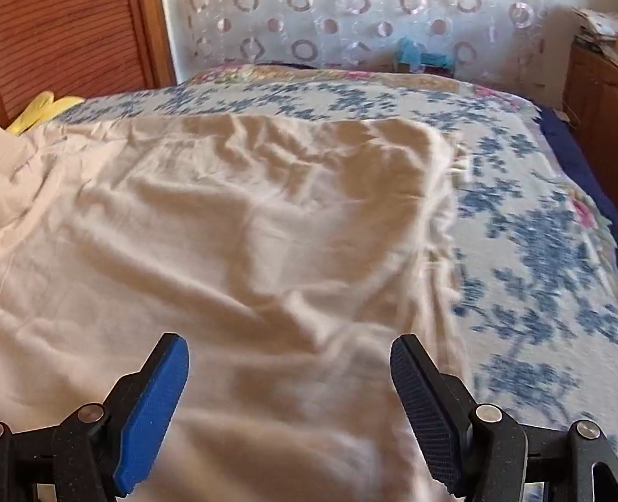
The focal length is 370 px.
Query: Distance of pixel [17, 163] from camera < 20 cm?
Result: No
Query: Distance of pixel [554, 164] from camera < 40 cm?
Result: No
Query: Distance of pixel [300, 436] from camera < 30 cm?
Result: Yes
